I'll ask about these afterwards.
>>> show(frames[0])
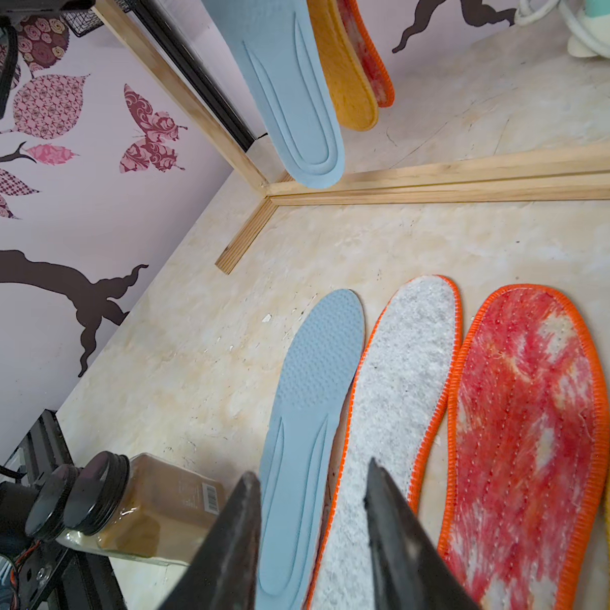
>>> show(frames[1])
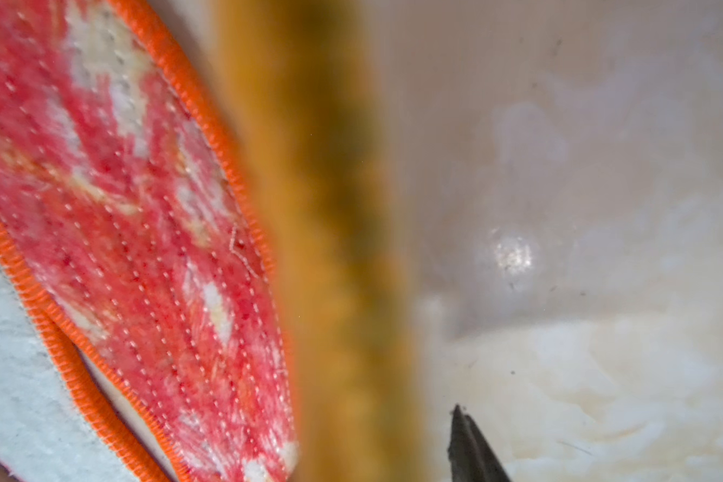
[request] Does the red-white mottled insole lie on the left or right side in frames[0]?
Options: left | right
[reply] right
